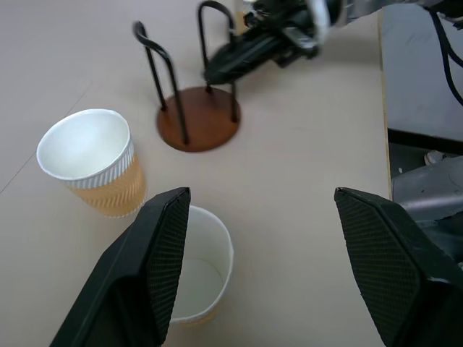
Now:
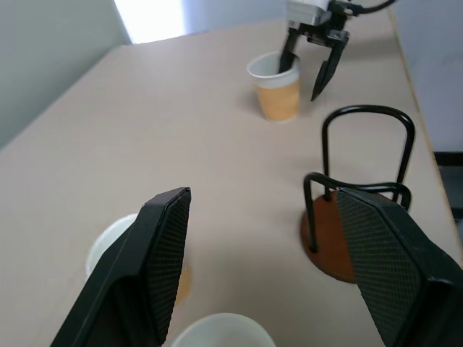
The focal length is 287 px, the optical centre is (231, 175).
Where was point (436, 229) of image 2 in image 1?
[374, 176]
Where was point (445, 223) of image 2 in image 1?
[382, 173]
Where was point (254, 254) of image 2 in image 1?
[208, 178]
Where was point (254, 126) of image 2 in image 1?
hidden
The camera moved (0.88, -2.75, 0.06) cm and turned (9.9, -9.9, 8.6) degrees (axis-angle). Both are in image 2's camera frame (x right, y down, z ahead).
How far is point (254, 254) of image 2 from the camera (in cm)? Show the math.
Same point in image 1: (208, 178)
Lens distortion: small
With the camera's turn undone = (208, 178) rotated by (-9.9, 9.9, -8.6) degrees = (262, 228)
Shift in y = 228 - 254 = -26 px
Pixels from centre = 228 - 175 = 53 px
Depth = (focal length * move down - pixels from centre * move ahead) / shift = (287 * (-2.75) - 53 * 0.06) / (-26) = (-789.25 - 3.18) / (-26) = -792.43 / (-26) = 30.5 cm
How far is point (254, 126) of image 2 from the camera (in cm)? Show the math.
Same point in image 1: hidden, so can't triangulate
Estimated depth: about 43.5 cm
